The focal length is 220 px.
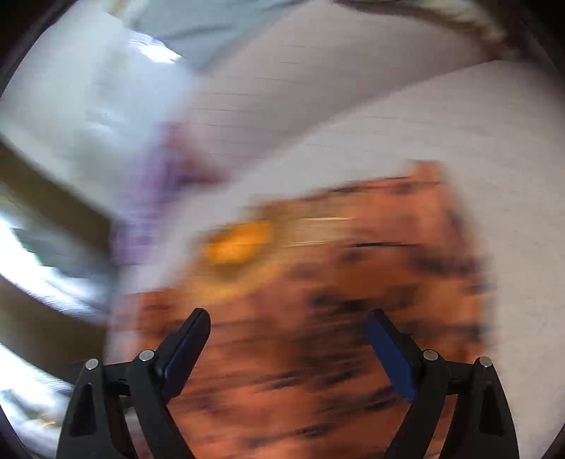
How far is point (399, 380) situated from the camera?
0.216ft

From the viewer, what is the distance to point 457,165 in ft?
0.48

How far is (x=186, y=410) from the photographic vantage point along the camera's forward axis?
0.18 meters

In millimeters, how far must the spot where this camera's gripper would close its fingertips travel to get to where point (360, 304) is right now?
68

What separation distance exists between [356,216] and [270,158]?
9.99 inches

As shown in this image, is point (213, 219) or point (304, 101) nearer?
point (304, 101)

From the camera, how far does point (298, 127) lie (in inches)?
14.04

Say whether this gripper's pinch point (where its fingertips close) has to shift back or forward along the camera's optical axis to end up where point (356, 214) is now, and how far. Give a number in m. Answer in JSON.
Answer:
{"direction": "forward", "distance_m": 0.076}

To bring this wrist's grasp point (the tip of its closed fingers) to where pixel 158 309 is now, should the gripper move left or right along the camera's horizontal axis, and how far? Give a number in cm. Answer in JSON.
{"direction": "left", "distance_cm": 22.1}

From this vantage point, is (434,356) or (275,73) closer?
(434,356)

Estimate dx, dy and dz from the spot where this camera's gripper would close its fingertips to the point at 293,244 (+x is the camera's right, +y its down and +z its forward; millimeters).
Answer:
(8, -39, 106)

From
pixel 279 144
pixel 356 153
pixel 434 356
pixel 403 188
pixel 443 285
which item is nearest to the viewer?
pixel 434 356

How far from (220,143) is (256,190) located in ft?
0.48

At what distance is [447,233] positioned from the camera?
0.14 m

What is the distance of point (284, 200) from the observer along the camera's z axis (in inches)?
11.48

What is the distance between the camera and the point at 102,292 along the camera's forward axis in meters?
0.82

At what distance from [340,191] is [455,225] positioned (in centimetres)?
13.0

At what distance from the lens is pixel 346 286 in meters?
0.18

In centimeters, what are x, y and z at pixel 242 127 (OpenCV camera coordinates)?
(-8.2, -22.7, 36.9)

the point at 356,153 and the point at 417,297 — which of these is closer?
the point at 417,297

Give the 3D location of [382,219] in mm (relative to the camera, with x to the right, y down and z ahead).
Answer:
(87, -25, 184)

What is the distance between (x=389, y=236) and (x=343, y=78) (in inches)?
10.71

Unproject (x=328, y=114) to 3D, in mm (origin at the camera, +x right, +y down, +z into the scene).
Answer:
(74, -228, 322)

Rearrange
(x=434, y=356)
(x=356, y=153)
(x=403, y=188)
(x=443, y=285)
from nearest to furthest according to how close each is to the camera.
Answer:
(x=434, y=356) < (x=443, y=285) < (x=403, y=188) < (x=356, y=153)

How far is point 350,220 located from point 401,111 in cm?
18.5

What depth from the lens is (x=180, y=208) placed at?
0.55 metres

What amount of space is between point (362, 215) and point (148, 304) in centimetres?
37.3
